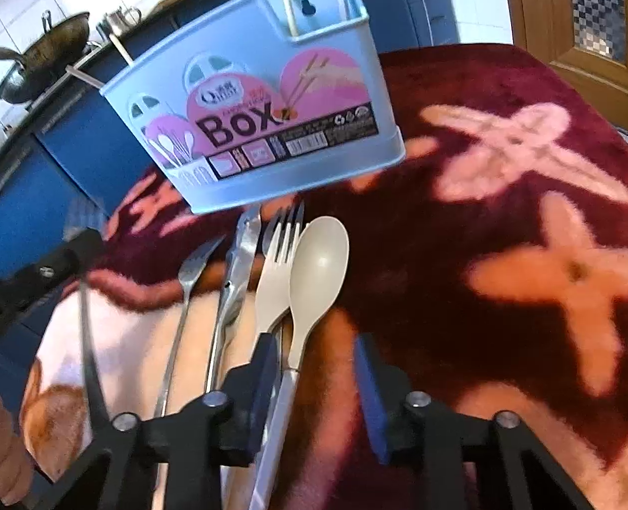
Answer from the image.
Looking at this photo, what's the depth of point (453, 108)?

The camera is 8.7 in from point (453, 108).

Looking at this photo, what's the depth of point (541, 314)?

The camera is 3.9 in from point (541, 314).

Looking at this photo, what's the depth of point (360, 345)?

The camera is 4.1 in from point (360, 345).

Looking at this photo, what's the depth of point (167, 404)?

The camera is 5.4 in from point (167, 404).

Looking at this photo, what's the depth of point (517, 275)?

The camera is 4.5 in from point (517, 275).

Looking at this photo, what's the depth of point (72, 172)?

The camera is 18.9 in from point (72, 172).

